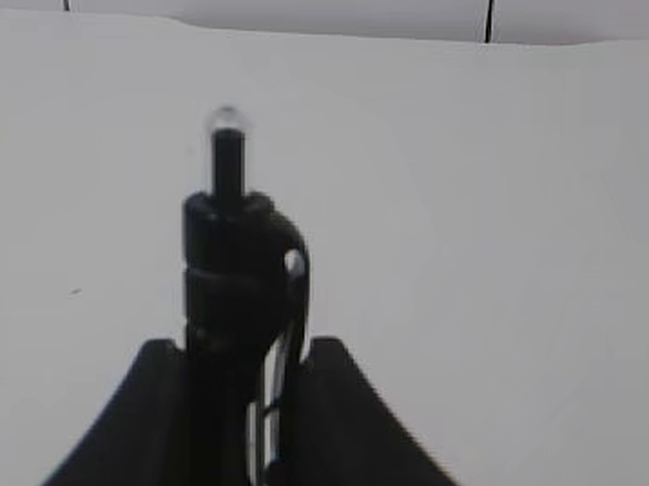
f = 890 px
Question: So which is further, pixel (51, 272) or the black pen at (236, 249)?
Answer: Pixel (51, 272)

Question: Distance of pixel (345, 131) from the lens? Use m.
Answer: 0.622 m

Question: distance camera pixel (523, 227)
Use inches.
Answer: 20.2 in

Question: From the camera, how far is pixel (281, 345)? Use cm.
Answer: 11.5 cm

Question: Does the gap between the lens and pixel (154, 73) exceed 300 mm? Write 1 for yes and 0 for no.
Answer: 1

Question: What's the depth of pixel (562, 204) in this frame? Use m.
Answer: 0.535 m

